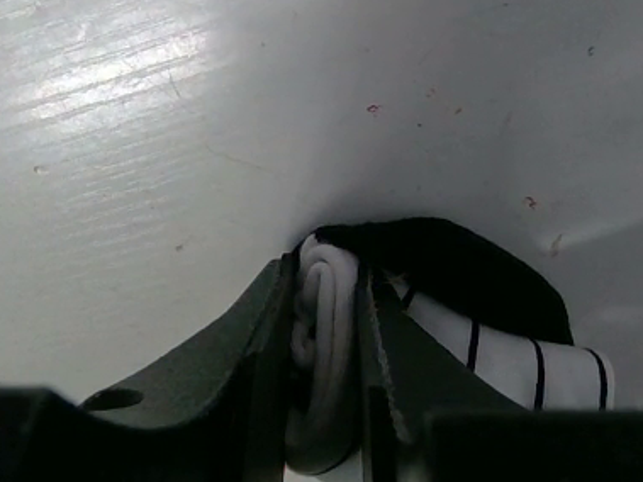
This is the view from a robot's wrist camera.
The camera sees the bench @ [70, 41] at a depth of 5 in.
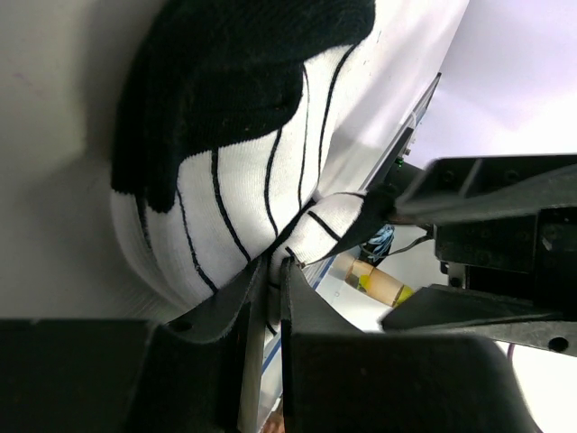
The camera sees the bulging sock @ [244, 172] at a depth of 4 in.
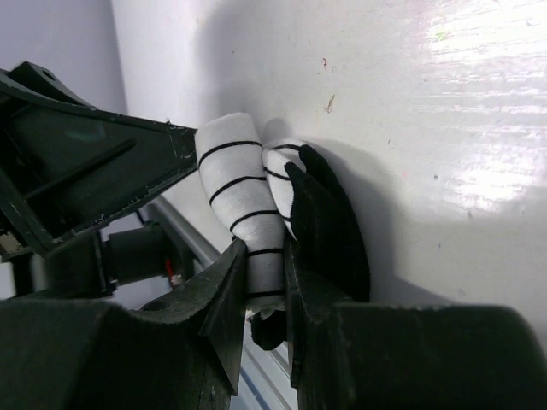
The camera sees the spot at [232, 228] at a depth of 5 in.
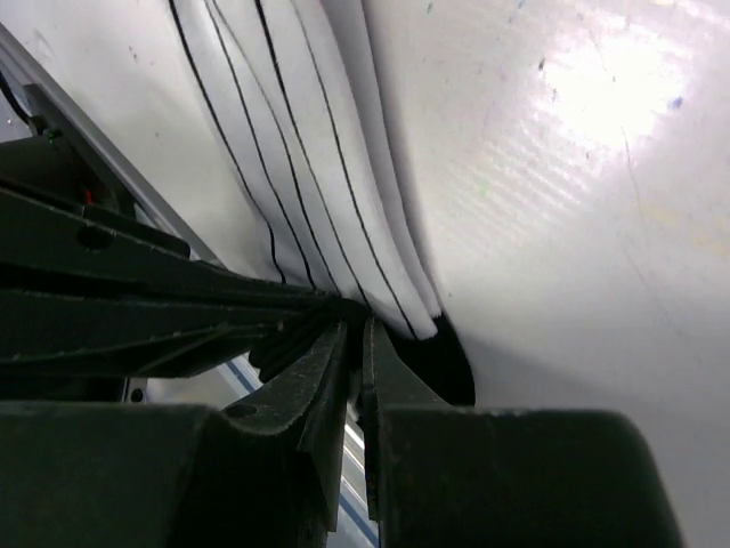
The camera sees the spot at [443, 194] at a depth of 5 in.
